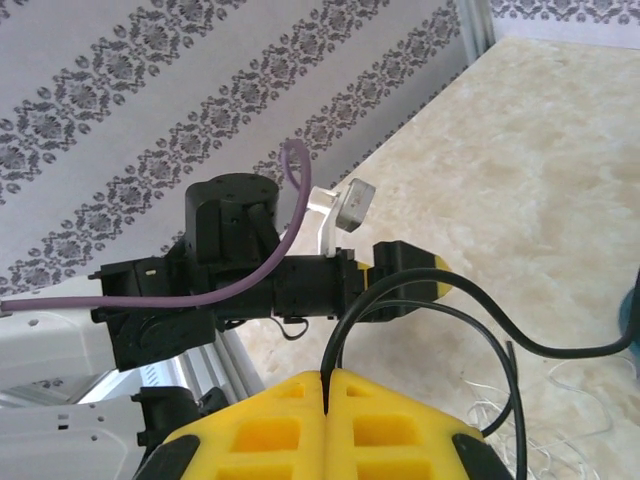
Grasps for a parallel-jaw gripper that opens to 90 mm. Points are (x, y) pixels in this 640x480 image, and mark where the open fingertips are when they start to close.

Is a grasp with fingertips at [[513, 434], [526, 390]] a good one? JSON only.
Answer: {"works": false, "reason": "finger_hits_object"}

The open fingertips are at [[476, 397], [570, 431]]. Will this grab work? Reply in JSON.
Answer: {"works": true}

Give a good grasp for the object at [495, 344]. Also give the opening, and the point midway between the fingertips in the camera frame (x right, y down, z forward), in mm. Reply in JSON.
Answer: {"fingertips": [[496, 400], [539, 393]], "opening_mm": 29, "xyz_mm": [139, 108, 276]}

